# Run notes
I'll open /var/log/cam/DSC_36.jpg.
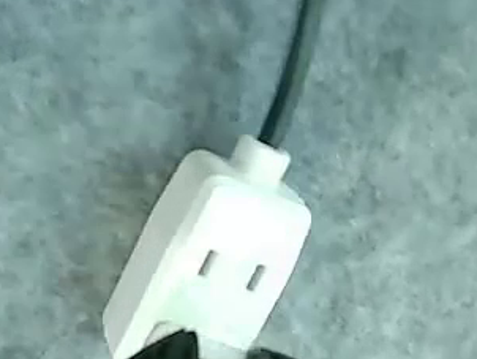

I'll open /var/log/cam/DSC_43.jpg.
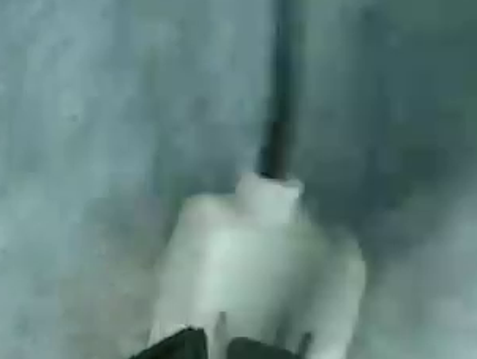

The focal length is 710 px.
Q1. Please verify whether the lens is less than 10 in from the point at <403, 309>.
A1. yes

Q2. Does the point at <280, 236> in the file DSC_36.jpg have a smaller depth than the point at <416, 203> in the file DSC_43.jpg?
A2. no

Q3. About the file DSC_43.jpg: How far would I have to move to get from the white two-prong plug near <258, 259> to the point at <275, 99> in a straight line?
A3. 0.9 in

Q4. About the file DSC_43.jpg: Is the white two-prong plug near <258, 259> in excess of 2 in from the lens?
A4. yes

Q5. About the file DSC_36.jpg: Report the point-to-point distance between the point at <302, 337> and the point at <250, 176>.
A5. 2.1 in

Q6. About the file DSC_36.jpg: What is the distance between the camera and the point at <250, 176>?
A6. 5.3 in

